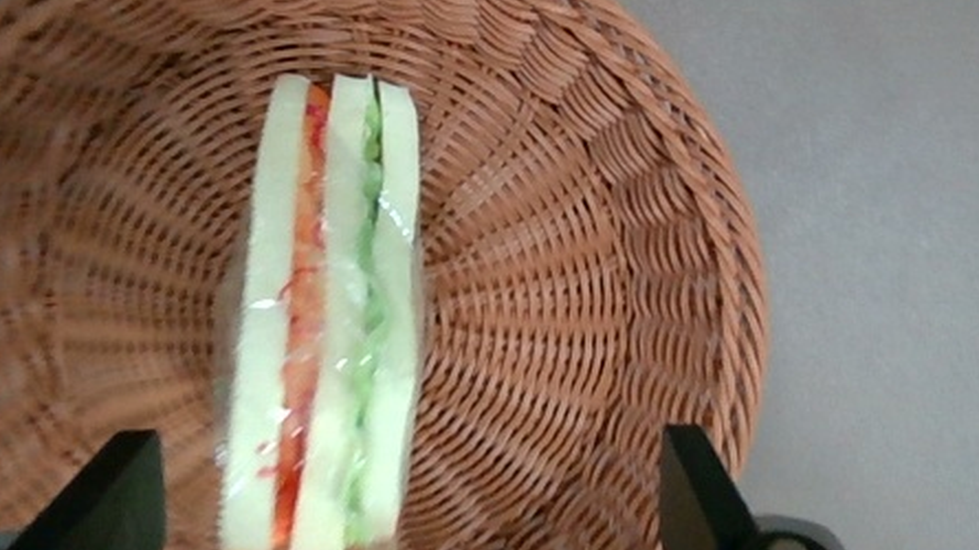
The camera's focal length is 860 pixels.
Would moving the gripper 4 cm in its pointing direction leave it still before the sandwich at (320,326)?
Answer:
yes
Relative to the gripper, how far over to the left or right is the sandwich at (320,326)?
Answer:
4.6 cm left
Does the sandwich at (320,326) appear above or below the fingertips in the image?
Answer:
above
